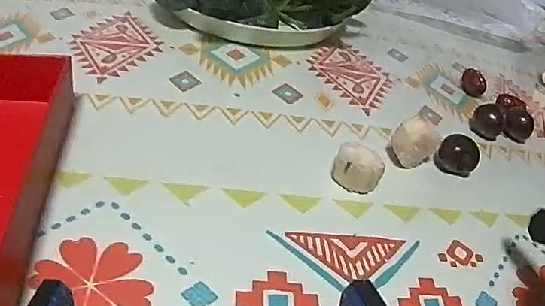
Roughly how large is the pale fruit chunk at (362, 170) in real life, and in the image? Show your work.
Real size ≈ 2.8 cm
Edge pixels: (335, 157), (379, 179)
Size in pixels = √((379 - 335)² + (179 - 157)²) = 49 px
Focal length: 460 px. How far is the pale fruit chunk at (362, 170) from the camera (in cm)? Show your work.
Distance from the camera = focal length × real size / size in pixels = 460 × 2.8 / 49 = 26.3 cm
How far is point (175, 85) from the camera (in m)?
0.30
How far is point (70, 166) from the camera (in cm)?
24.1
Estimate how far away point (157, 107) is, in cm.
28.6
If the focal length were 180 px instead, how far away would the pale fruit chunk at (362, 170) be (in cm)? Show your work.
Distance from the camera = focal length × real size / size in pixels = 180 × 2.8 / 49 = 10.3 cm
